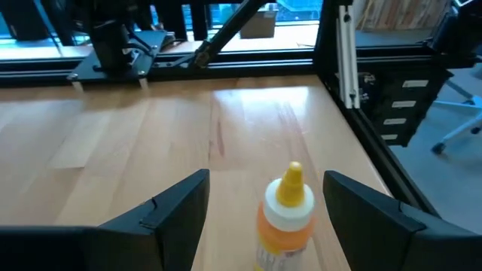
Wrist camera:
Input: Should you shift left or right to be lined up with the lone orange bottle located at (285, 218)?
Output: right
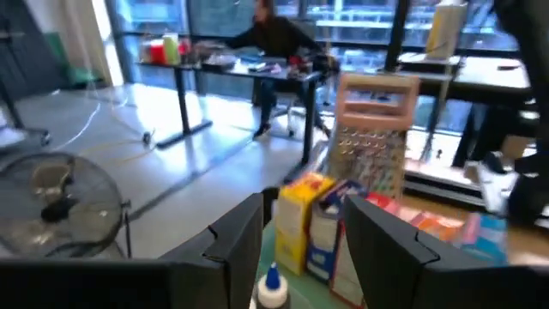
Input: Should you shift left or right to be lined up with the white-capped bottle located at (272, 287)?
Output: left
